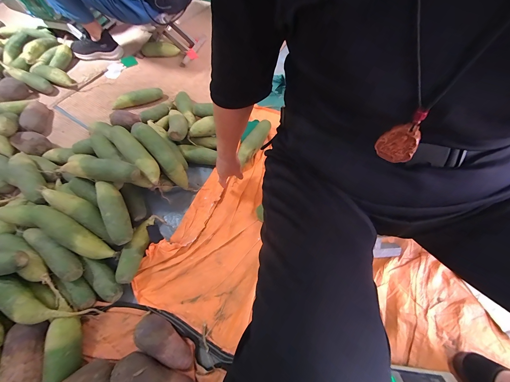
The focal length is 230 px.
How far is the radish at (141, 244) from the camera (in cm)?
60.5
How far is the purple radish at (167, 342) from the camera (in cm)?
50.2
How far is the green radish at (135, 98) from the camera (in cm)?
89.3
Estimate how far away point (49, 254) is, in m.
0.538
